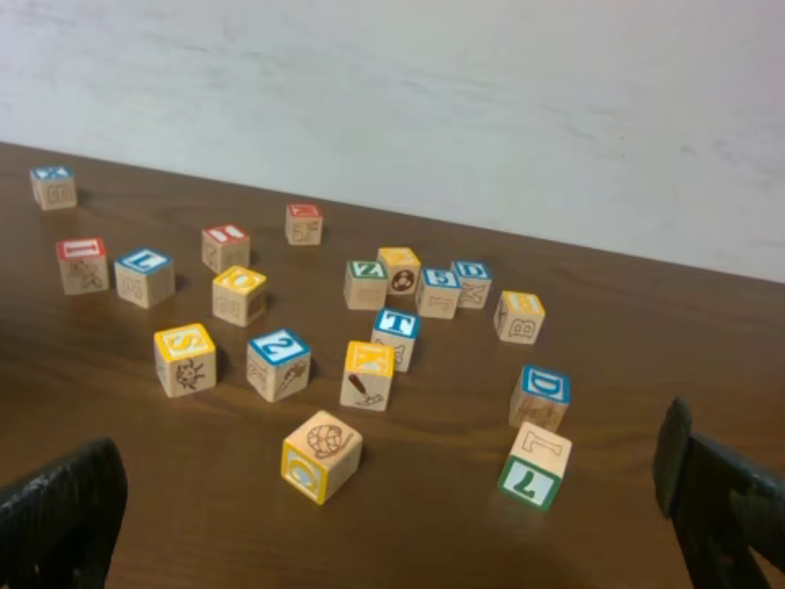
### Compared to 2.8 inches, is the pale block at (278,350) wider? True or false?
False

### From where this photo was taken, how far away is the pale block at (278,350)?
13.0 inches

